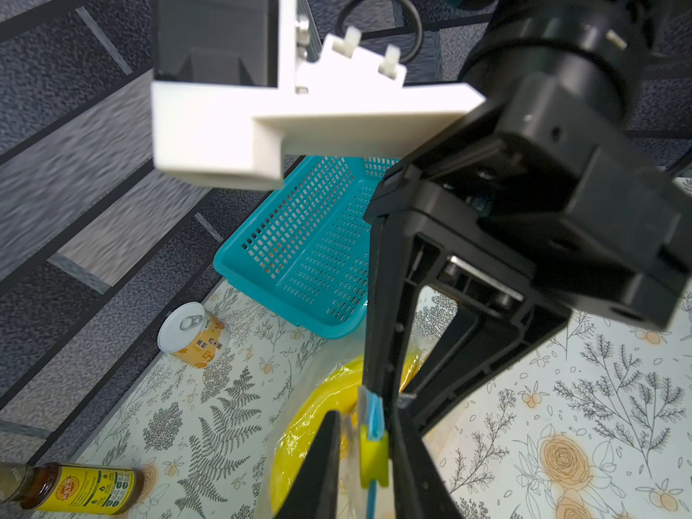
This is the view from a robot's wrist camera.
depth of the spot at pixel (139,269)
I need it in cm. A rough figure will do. 49 cm.
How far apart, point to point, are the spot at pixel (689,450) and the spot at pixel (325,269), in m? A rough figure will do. 0.44 m.
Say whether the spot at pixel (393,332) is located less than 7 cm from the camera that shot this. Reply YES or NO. NO.
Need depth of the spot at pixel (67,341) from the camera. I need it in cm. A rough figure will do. 44 cm.
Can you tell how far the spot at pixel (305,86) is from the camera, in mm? 86 mm.
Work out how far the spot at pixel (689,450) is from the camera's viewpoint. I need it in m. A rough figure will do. 0.23 m.
